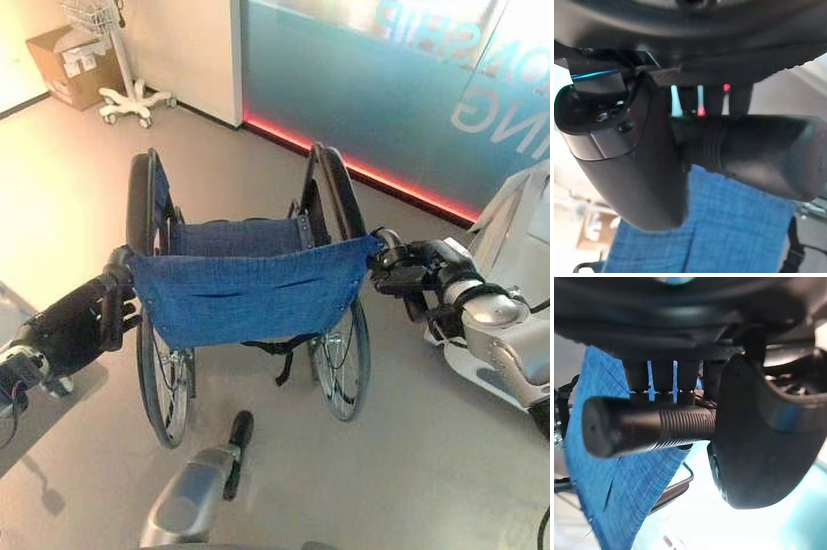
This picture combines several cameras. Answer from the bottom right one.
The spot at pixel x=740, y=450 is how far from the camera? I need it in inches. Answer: 2.6
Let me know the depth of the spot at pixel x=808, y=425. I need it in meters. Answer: 0.051
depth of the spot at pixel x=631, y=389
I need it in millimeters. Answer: 121
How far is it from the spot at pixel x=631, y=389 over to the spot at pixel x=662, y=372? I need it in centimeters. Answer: 2.6
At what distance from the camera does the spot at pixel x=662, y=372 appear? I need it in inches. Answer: 4.5
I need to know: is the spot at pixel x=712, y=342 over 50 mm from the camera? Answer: yes
